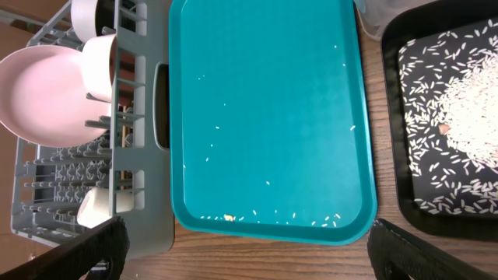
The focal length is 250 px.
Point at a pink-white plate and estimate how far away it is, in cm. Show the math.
Pixel: (47, 108)
Edges: (55, 46), (55, 146)
Apparent size = 146 - 46 = 100 px
Physical size: about 18.1 cm
Depth = focal length * physical size / apparent size = 250 * 18.1 / 100 = 45.2 cm
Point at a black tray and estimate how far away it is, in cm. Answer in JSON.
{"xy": [445, 15], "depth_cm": 21.1}
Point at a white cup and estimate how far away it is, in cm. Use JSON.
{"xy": [94, 215], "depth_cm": 36.2}
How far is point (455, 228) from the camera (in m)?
0.197
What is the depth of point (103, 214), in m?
0.365
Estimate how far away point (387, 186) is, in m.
0.246
